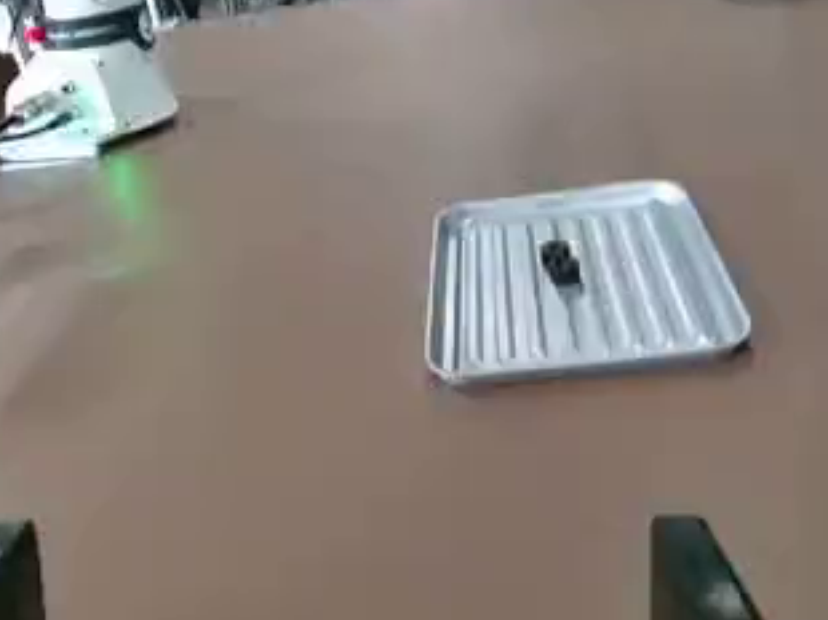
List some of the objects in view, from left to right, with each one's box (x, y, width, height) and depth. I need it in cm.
1. silver metal tray: [427, 182, 324, 203], 71.6 cm
2. small black object: [540, 238, 42, 51], 73.5 cm

